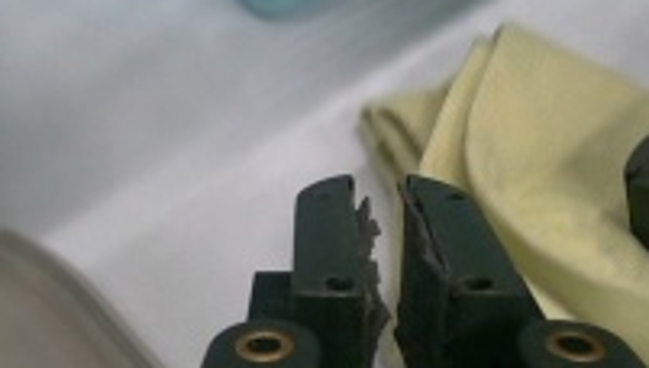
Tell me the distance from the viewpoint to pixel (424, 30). Roughly 19.8 cm
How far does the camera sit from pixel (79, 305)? Roughly 13.1 cm
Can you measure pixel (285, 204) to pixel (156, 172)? Roughly 2.9 cm
